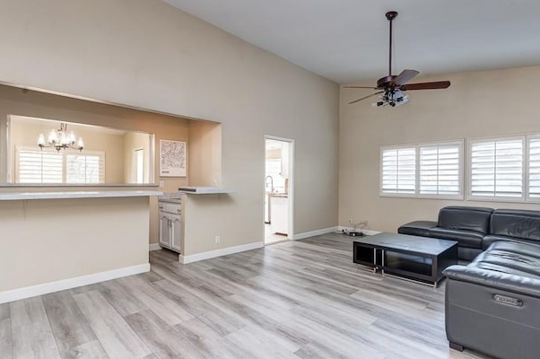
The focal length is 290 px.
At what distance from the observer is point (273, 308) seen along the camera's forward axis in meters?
2.89

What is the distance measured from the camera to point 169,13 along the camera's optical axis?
13.5 ft

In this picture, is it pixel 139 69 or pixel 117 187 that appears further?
pixel 117 187

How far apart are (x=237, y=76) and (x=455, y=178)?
4.56m

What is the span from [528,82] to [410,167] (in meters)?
2.34

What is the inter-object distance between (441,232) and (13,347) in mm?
5354

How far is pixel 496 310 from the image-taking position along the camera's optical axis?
1993 millimetres

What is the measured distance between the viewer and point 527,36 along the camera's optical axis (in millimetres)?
3981

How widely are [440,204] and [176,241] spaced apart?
16.7 ft

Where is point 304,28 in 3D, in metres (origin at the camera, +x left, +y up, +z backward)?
(-0.53, 2.33, -4.45)

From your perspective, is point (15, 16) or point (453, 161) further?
point (453, 161)

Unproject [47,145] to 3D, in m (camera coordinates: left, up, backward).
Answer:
(3.18, 0.48, -4.10)

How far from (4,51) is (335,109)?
6.07 meters

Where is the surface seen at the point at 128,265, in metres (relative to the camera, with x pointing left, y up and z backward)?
(1.91, -1.16, -3.84)

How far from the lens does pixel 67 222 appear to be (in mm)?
3398

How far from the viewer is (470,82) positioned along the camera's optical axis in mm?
5447

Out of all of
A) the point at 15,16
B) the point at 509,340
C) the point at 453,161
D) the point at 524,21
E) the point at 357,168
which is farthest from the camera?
the point at 357,168

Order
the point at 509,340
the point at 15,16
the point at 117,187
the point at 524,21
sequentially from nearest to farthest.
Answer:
the point at 509,340 < the point at 15,16 < the point at 524,21 < the point at 117,187

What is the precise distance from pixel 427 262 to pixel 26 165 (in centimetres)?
563

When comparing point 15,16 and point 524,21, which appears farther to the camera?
point 524,21

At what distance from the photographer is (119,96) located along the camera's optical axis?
3.60 meters

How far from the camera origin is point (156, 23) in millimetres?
3982

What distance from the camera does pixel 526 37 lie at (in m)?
4.01
